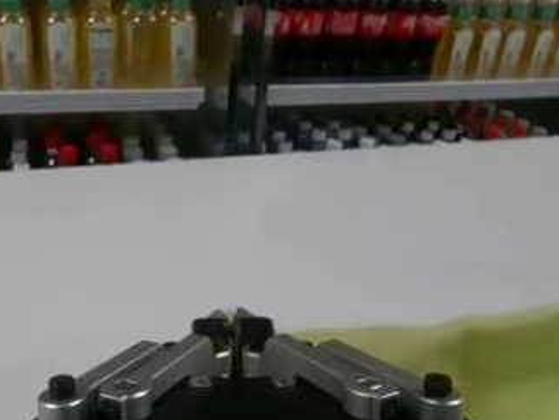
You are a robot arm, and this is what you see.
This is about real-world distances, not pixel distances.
The vector from pixel 463,23 to pixel 418,23 has a length of 11 centimetres.
The camera sees pixel 384,245 at a depth of 44 centimetres.
Pixel 463,23 lies at roughly 124 centimetres from the camera.
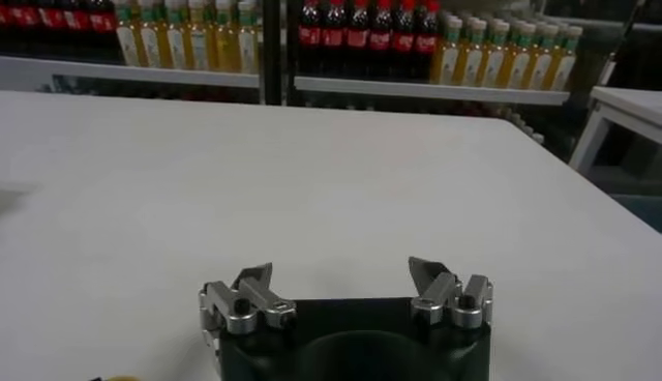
The vector from pixel 412,103 to pixel 196,33 has a length of 77 centimetres.
The camera sees pixel 571,197 at a depth of 42 centimetres.
Pixel 68,51 lies at roughly 104 centimetres from the camera.
